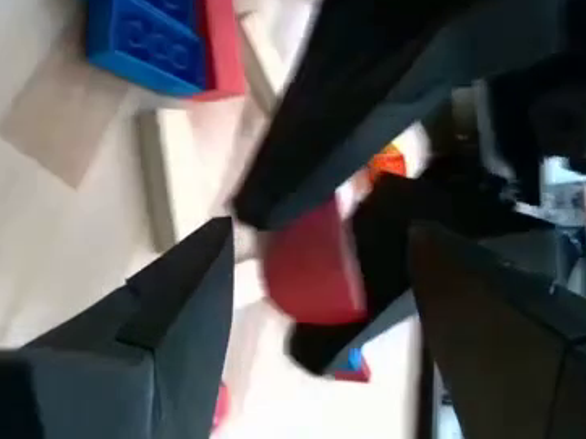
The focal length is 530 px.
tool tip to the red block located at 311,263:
0.8 cm
